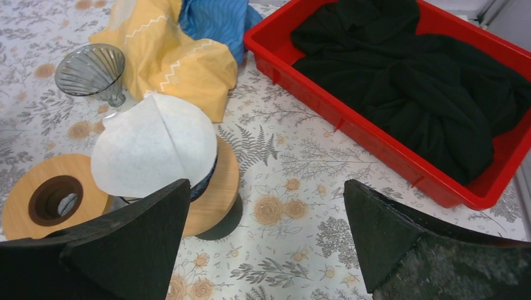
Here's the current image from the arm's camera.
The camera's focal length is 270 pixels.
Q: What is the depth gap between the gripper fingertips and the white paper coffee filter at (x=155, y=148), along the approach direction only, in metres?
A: 0.087
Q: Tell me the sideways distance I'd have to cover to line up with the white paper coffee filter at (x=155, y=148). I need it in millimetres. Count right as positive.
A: -107
